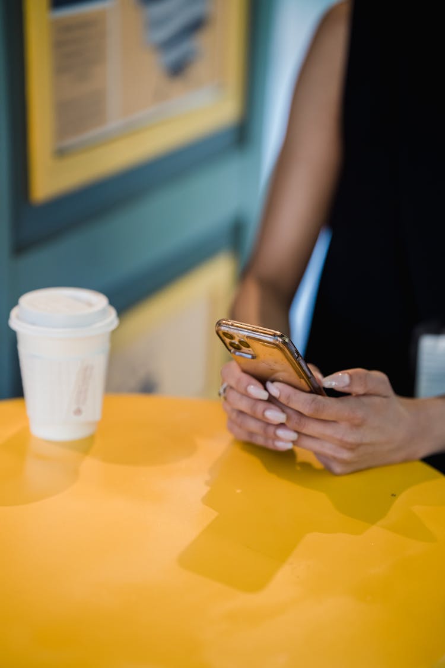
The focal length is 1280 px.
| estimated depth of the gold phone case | 934 millimeters. |
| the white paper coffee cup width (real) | 68 millimeters. |
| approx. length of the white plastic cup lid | 82 millimeters. |
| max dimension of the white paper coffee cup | 118 millimeters. |
